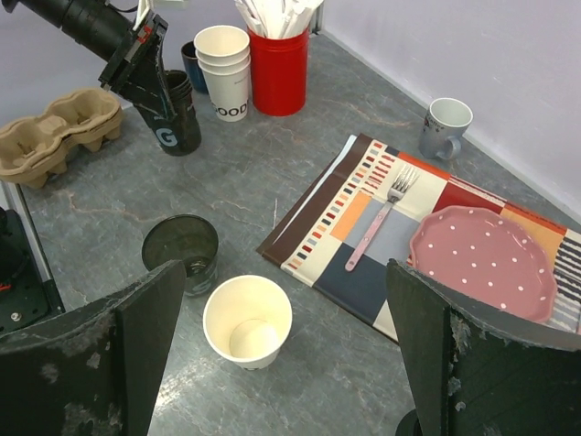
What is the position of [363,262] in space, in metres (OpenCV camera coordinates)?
(0.105, 0.064, 0.513)

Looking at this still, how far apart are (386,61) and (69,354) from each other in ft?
2.732

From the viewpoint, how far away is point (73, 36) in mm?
401

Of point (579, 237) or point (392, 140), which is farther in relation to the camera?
point (392, 140)

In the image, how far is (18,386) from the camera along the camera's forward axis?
0.058m

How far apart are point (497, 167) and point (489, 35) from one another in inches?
8.52

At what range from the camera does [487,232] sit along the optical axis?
21.03 inches

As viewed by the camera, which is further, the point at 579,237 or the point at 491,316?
the point at 579,237

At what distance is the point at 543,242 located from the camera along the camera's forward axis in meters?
0.532

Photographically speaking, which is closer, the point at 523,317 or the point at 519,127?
the point at 523,317

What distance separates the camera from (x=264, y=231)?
54.2 cm

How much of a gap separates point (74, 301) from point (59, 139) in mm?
255

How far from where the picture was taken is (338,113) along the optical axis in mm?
695

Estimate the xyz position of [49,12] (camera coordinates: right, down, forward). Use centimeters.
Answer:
(-25.7, -21.9, 37.8)

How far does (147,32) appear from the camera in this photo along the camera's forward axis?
0.404 metres

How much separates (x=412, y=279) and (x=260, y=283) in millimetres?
279

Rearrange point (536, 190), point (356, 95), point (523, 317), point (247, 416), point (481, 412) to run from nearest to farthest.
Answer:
point (481, 412)
point (247, 416)
point (523, 317)
point (536, 190)
point (356, 95)

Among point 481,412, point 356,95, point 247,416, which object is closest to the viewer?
point 481,412

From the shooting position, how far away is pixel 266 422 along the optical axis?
0.400m

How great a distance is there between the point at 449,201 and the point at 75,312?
0.573 metres

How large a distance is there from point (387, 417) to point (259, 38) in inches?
22.15

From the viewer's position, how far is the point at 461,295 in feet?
0.343

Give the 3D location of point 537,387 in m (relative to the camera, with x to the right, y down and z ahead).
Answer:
(0.042, 0.029, 0.060)
